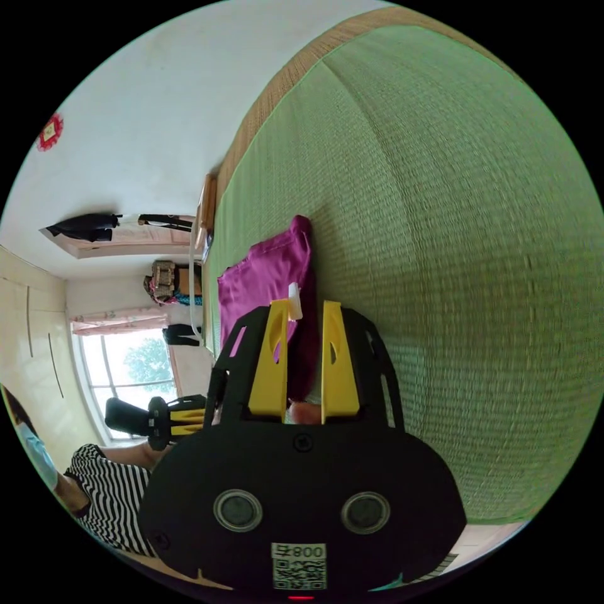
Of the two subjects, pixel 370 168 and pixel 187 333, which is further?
pixel 187 333

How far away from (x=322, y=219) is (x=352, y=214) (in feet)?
0.178

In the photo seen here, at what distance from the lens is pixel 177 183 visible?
91.9 centimetres

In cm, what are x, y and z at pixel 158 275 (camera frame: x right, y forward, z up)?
(-252.4, 240.7, 57.0)

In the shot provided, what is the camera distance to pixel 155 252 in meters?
2.125

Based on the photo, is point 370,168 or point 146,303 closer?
point 370,168

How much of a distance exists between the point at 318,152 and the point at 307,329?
29.3 centimetres

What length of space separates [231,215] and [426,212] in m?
0.734

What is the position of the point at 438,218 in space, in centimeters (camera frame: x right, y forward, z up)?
(11.6, 11.5, 7.9)

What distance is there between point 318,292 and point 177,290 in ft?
11.347

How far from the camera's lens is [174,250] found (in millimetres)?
2336

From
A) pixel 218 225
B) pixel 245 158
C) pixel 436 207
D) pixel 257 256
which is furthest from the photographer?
pixel 218 225

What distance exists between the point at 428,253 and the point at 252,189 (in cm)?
53.6

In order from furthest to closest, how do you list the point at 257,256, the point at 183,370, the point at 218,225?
the point at 183,370, the point at 218,225, the point at 257,256

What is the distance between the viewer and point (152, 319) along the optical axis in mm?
2998

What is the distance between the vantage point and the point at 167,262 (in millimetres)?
2528

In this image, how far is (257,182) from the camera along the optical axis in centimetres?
43.4

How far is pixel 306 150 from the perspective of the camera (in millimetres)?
254

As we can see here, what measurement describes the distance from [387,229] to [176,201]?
1.774 metres

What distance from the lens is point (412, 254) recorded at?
140mm

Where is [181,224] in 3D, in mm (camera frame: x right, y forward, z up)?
(-1262, 1428, 858)

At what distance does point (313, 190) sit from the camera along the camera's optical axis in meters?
0.247

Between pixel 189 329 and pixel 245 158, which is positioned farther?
pixel 189 329
